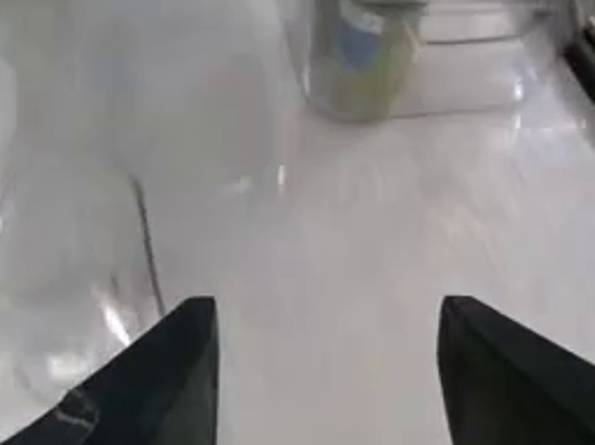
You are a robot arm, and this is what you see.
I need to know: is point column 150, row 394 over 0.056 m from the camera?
Yes
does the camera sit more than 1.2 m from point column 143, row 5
No
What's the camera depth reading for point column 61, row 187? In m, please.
Its depth is about 0.414 m.
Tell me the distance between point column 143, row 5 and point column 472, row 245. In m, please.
~0.261 m
